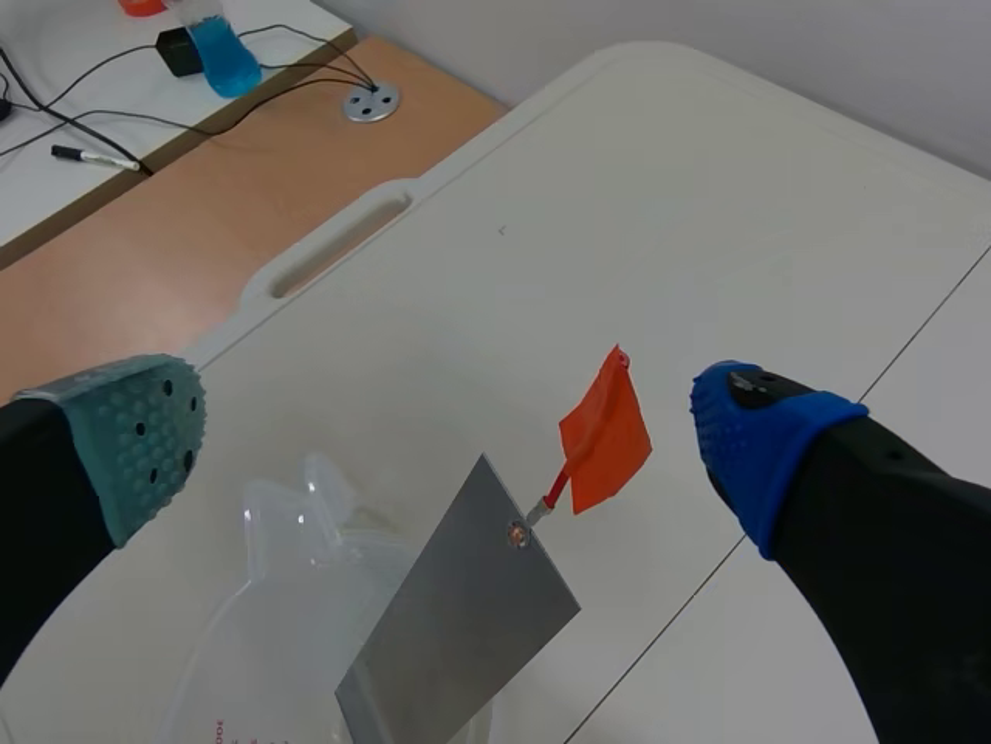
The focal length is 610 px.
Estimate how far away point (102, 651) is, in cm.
26.7
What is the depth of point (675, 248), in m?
0.344
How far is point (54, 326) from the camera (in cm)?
65.2
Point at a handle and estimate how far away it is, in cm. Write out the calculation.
Location: (301, 264)
Edge pixels: (243, 308), (414, 180)
Size in pixels = √((414 - 243)² + (308 - 180)²) = 214 px
Real size ≈ 13.5 cm
Depth = focal length · real size / size in pixels = 610 · 13.5 / 214 = 38.5 cm
